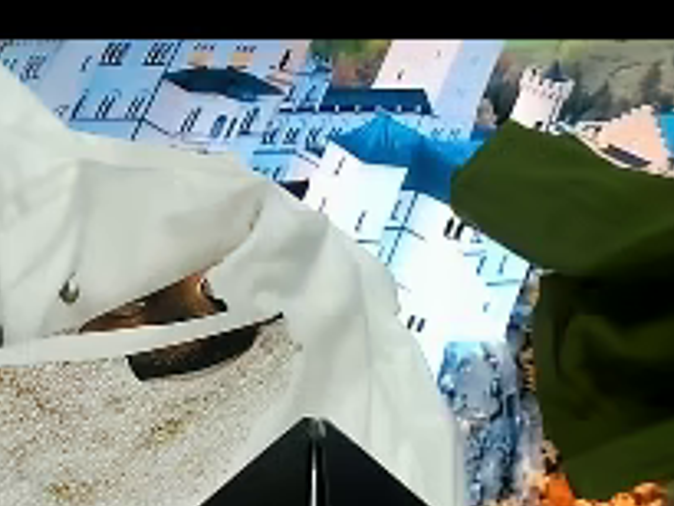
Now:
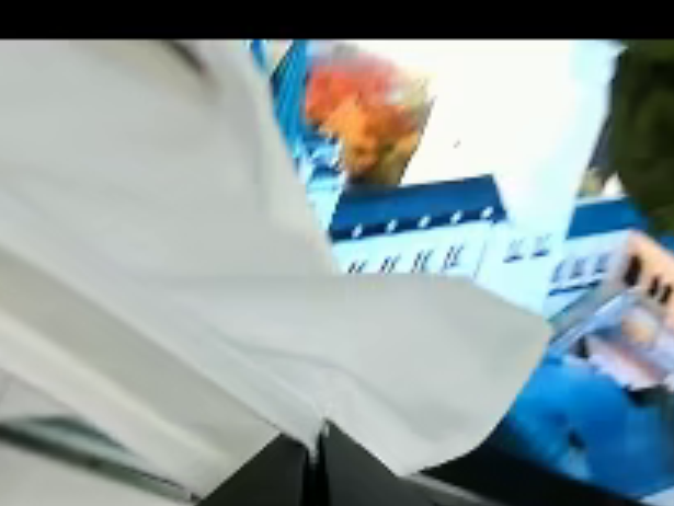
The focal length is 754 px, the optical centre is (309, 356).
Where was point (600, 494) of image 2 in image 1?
out of view
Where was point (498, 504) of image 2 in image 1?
out of view
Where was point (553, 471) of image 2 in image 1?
out of view
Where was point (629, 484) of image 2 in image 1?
out of view
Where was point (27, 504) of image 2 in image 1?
out of view
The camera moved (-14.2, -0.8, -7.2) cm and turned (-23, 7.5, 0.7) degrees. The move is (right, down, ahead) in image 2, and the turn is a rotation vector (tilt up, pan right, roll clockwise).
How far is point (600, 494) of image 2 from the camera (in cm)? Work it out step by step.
Same point in image 1: out of view, so can't triangulate
Depth ~ 50.6 cm
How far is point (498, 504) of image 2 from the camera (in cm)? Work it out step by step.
Same point in image 1: out of view, so can't triangulate
Depth ~ 50.6 cm
